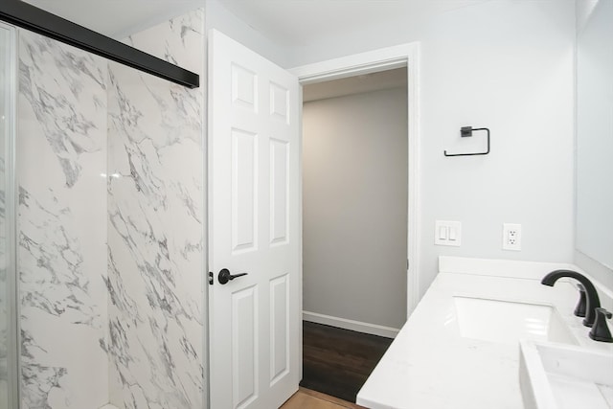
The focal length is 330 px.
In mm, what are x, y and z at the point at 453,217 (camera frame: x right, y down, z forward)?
(796, 73, 1790)

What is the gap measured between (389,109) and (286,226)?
1713mm

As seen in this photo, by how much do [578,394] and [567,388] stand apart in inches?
0.7

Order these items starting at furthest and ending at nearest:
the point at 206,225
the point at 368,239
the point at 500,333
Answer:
the point at 368,239 > the point at 206,225 > the point at 500,333

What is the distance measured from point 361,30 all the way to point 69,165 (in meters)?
1.89

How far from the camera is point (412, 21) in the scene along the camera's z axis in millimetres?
1875

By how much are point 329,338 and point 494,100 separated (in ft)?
8.02

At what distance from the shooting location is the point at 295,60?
7.45ft

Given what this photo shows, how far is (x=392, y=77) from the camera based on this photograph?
2.81 m

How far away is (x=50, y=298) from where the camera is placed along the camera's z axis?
1.81m

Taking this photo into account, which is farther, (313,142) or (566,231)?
(313,142)

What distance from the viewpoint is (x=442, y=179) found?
1812mm

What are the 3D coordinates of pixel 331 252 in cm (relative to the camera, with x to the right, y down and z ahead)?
(27, 50, 347)

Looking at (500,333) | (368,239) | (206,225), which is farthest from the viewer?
(368,239)

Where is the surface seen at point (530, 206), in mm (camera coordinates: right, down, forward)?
(1099, 9, 1625)

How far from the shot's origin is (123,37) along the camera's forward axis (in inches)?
77.8

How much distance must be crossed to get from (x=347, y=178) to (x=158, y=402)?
240 centimetres

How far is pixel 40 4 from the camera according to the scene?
1.72 meters

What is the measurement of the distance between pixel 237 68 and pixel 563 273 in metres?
1.61

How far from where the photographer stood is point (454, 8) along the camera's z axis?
1.76 m

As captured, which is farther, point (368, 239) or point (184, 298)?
point (368, 239)

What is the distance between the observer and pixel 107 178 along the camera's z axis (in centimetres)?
205
